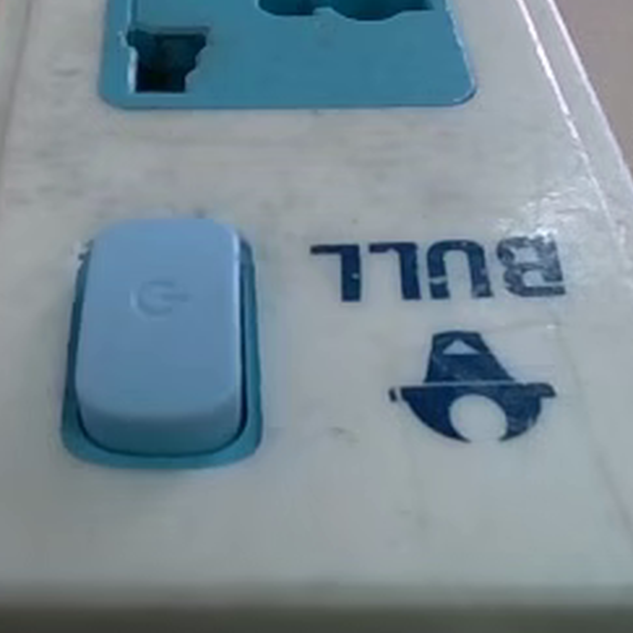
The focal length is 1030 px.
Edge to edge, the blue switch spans 1.1 cm.
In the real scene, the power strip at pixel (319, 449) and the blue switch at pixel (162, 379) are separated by 1.0 cm, point to point.
